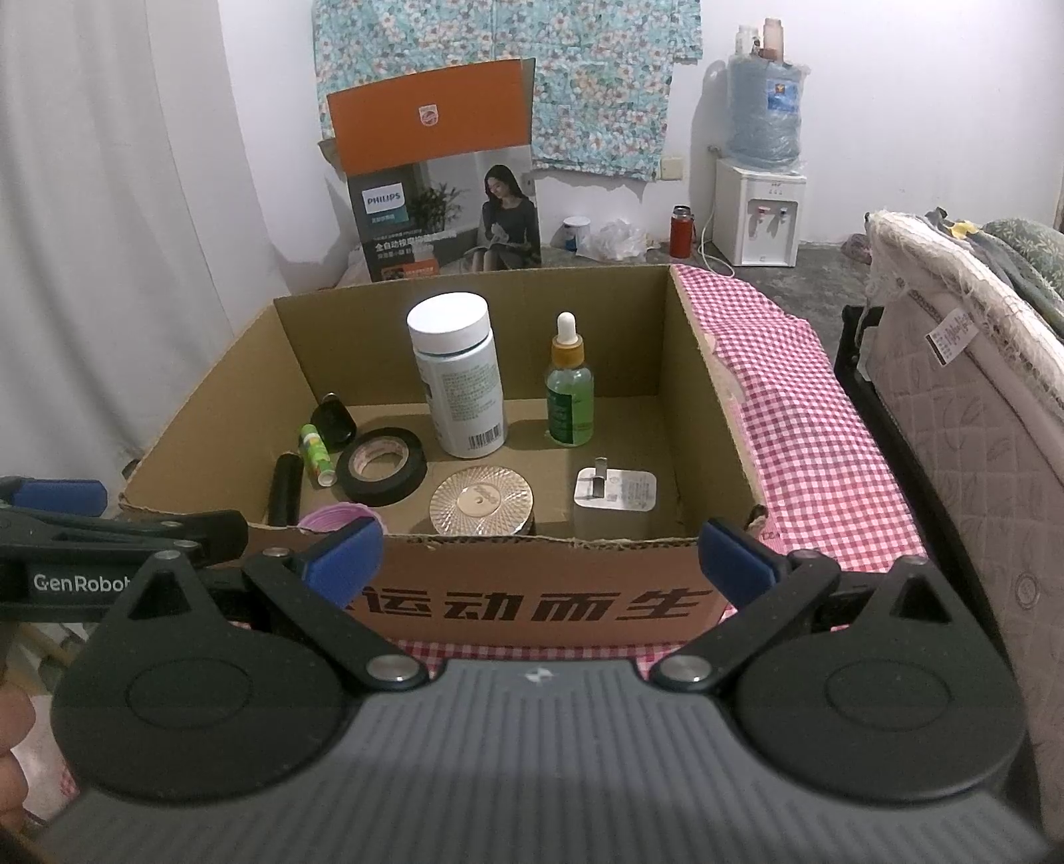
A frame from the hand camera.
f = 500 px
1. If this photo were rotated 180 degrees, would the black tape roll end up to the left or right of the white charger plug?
right
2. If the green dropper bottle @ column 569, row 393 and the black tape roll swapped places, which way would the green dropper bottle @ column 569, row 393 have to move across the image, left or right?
left
